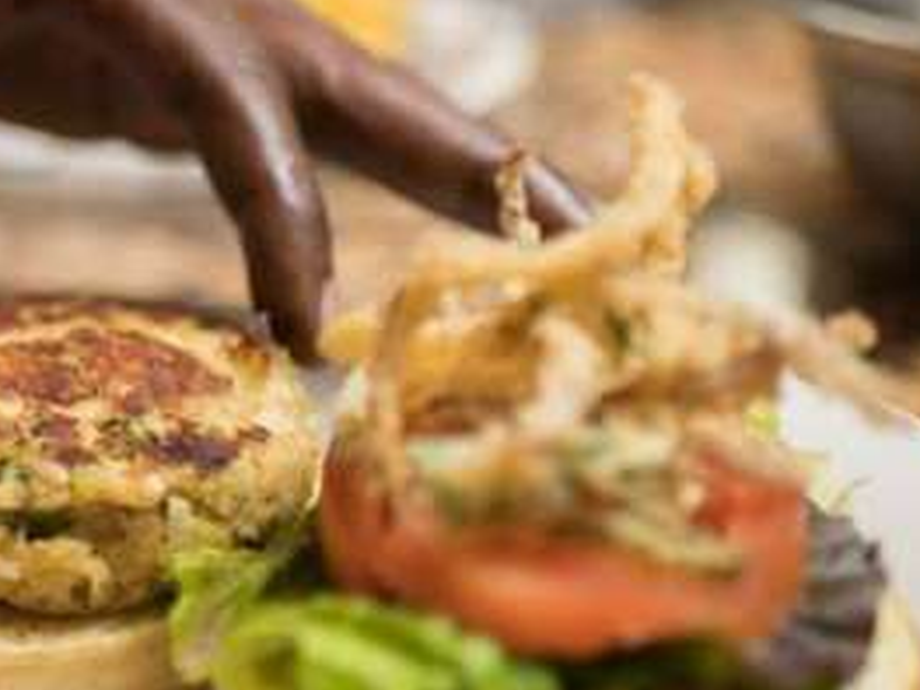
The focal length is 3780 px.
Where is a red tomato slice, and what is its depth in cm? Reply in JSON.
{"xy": [568, 569], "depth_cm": 59.6}
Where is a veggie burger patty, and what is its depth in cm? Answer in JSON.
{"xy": [43, 446], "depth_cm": 67.9}
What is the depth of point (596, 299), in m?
0.638
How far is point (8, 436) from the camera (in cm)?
68.4
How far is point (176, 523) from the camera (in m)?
0.670
